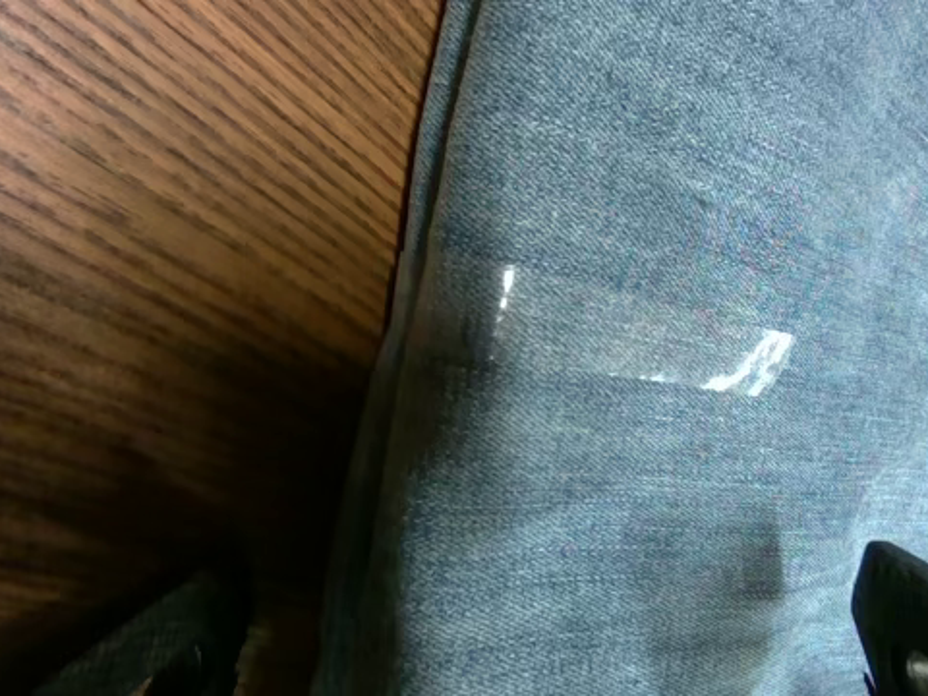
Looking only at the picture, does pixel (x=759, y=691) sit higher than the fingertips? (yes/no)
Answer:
No
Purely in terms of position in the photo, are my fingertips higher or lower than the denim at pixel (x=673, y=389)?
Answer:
Lower
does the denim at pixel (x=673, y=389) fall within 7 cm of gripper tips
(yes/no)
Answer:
Yes
